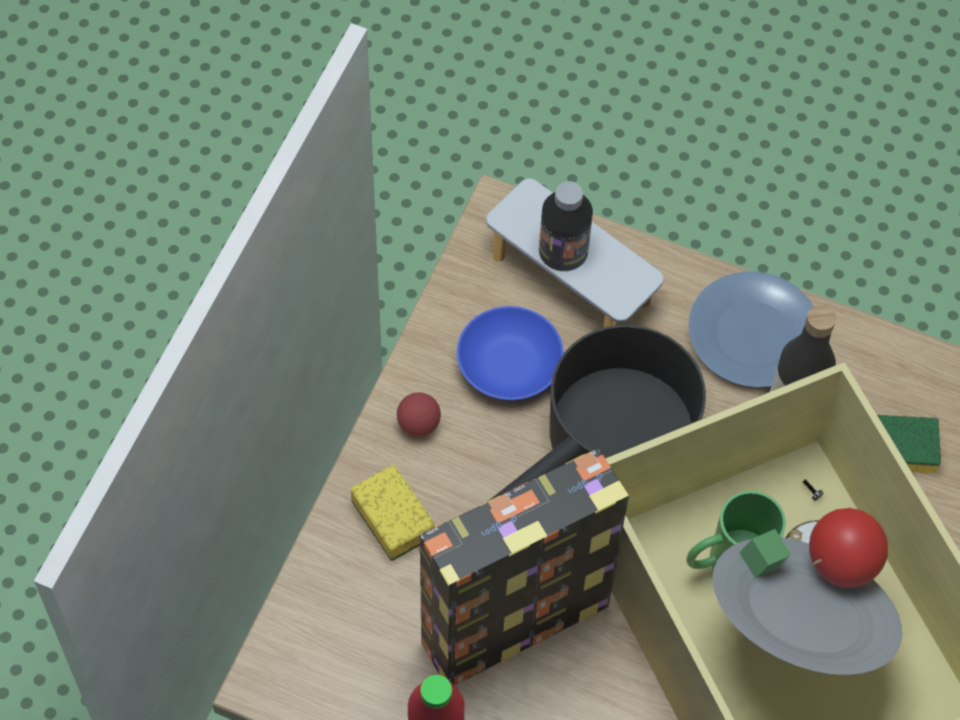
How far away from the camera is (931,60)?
3484 millimetres

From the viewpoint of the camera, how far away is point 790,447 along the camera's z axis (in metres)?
2.407

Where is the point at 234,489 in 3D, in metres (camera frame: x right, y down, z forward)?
(-0.301, 0.159, 2.634)

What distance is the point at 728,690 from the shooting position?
2281 mm

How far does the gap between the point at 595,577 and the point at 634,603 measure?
0.063 m

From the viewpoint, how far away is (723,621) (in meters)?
2.319

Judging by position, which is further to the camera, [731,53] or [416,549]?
[731,53]

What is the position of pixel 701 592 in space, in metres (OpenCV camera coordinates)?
(0.241, 0.253, 2.335)

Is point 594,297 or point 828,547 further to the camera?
point 594,297

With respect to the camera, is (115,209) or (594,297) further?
(115,209)

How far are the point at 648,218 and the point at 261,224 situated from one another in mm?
1101

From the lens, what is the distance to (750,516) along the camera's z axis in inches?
91.93

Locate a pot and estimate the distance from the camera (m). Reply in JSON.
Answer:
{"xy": [618, 395], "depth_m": 2.450}

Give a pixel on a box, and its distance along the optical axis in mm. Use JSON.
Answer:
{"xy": [520, 567], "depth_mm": 2091}

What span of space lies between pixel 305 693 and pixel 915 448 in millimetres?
728

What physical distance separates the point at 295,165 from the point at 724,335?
1.748 ft

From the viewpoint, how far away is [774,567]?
7.265ft

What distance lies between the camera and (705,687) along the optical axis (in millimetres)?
2117

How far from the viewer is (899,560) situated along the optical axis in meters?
2.324
